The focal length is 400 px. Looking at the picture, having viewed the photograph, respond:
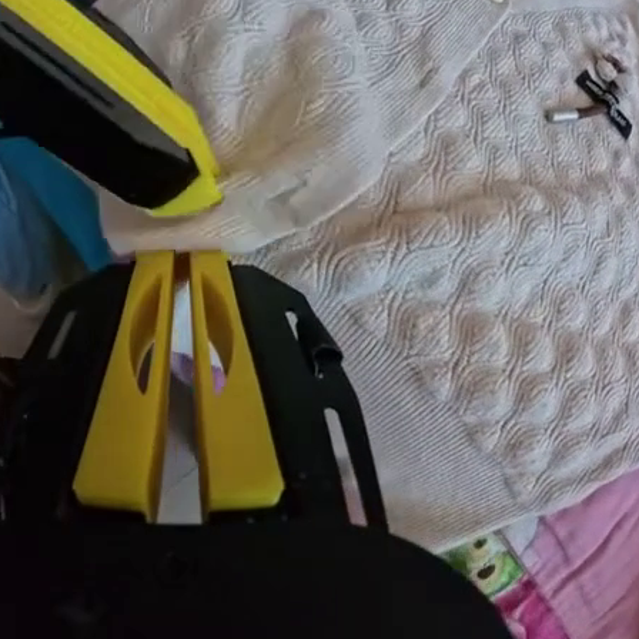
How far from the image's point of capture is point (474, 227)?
0.181 metres

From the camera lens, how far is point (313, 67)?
0.161 metres

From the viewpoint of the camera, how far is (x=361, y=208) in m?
0.167

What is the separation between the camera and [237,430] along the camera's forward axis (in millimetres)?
72

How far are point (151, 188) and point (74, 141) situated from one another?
0.91 inches

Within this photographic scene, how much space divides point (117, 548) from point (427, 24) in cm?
24.8

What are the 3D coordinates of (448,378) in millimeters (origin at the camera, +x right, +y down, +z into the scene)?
(58, 27, 182)

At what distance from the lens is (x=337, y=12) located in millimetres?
169

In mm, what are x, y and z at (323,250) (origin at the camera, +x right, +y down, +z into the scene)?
(2, -27, 162)

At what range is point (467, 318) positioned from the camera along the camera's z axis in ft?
0.591

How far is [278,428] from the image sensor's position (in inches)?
2.92

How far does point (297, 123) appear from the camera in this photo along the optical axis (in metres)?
0.152

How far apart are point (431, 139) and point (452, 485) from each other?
16.3 cm

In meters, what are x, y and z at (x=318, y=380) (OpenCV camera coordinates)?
(0.000, 0.012, 0.085)

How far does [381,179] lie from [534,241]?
87 millimetres

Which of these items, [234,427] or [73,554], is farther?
[234,427]

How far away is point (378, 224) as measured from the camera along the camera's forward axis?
0.550 ft

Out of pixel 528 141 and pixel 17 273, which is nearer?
pixel 528 141

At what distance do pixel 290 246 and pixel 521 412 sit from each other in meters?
0.138

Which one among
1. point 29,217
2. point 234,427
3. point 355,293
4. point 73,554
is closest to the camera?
point 73,554

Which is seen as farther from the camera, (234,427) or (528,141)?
(528,141)

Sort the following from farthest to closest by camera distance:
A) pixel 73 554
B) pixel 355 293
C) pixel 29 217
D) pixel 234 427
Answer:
1. pixel 29 217
2. pixel 355 293
3. pixel 234 427
4. pixel 73 554

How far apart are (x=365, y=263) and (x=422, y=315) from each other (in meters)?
0.035
